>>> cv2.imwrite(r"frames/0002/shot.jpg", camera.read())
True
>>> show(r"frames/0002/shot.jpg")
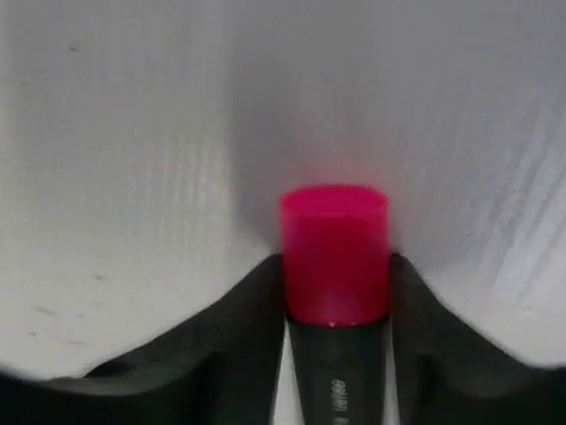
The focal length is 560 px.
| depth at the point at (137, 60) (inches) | 5 |
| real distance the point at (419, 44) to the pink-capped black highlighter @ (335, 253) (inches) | 2 |
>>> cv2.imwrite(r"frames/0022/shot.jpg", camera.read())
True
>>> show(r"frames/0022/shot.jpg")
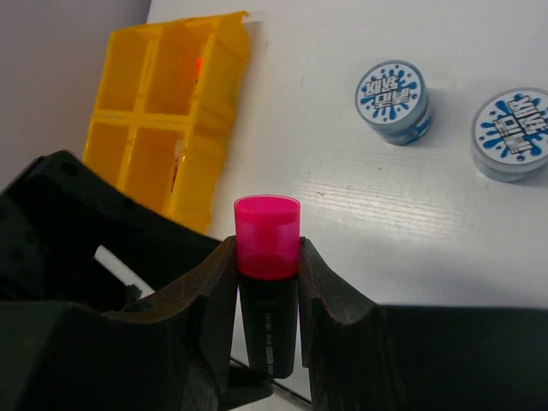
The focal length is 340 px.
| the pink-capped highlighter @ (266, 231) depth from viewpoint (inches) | 5 |
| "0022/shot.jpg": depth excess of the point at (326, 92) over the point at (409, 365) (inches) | 15 |
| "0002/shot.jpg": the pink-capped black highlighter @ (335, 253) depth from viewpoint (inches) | 5 |
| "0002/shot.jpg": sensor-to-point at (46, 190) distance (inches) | 6 |
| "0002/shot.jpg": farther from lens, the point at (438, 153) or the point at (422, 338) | point at (438, 153) |
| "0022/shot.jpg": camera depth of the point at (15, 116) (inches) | 21 |
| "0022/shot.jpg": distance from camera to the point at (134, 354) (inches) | 2 |
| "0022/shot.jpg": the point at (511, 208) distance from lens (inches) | 12 |
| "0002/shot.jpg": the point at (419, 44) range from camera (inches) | 5 |
